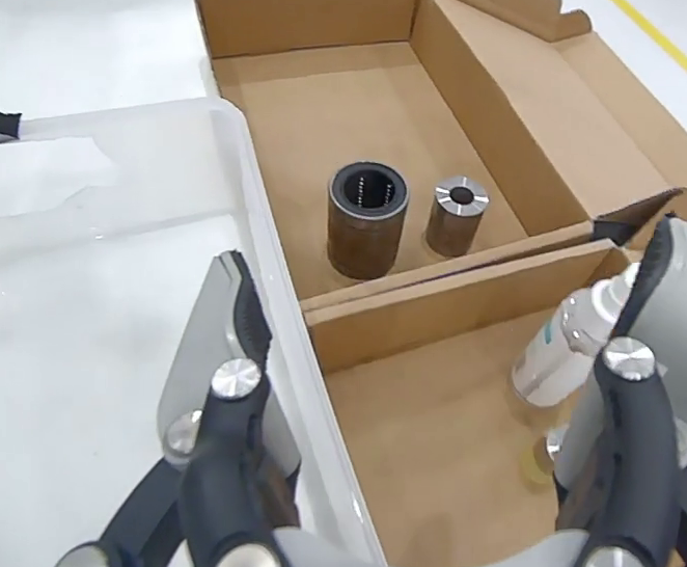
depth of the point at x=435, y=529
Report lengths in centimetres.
It's 28.6 cm away.
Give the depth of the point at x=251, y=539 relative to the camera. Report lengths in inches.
Around 2.8 in.
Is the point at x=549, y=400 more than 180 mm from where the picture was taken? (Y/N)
Y
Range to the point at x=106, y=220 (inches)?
Approximately 14.7 in.
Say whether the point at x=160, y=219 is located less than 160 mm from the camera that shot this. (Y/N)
N
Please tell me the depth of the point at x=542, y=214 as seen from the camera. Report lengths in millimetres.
368 mm.
